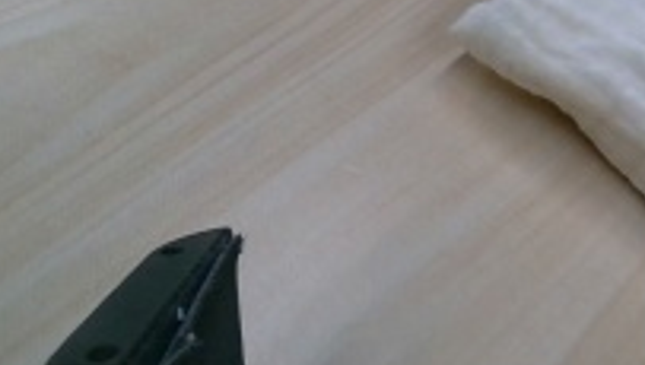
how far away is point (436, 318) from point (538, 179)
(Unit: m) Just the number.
0.054
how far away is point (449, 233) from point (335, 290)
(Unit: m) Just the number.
0.034
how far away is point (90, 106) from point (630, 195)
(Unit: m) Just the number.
0.147
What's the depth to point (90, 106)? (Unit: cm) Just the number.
18.1
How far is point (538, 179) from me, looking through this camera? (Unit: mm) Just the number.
187
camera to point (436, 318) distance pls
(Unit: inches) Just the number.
6.3
